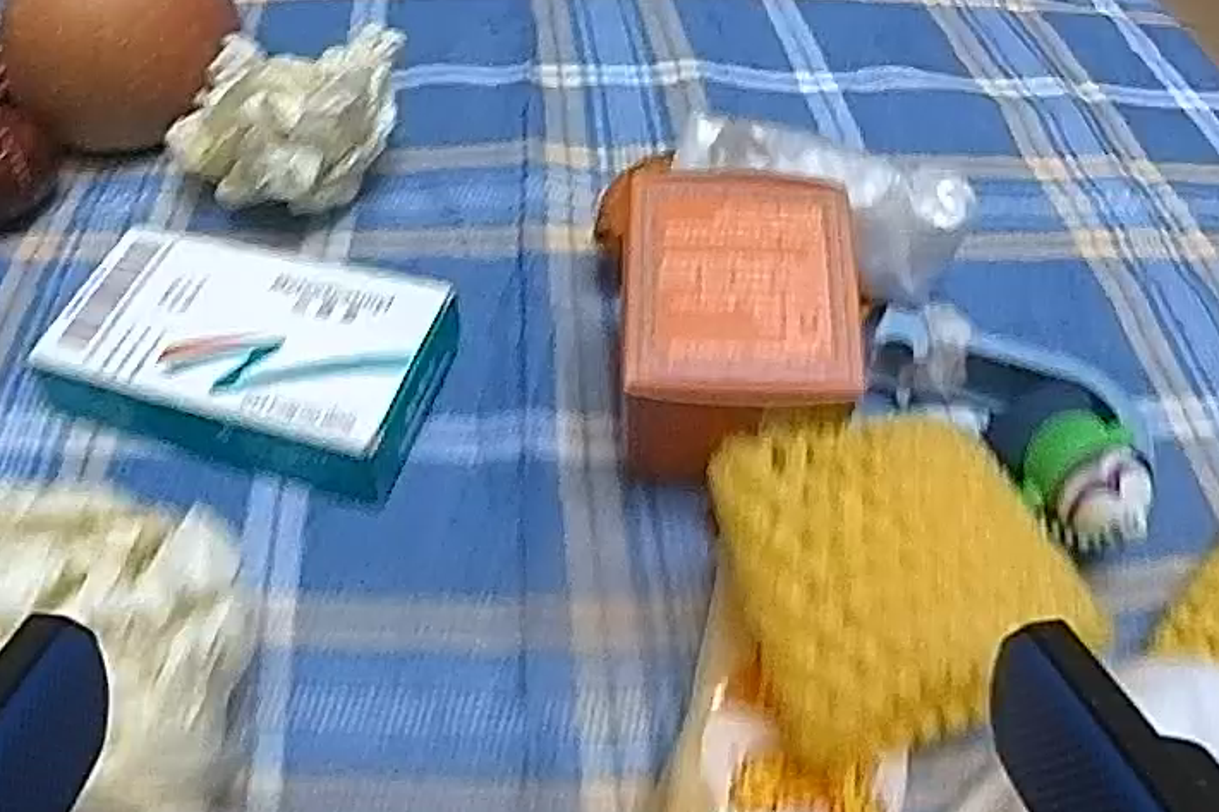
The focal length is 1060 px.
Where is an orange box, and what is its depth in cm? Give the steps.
Position in the image: (745, 328)
Opposite edges: (624, 326), (861, 326)
Span in pixels = 861 − 624 = 237 px
Physical span ≈ 4.4 cm
Depth = focal length × physical span ÷ span in pixels = 1060 × 4.4 ÷ 237 = 19.7 cm
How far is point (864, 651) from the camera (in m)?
0.146
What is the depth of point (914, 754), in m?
0.174
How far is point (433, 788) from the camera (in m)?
0.171
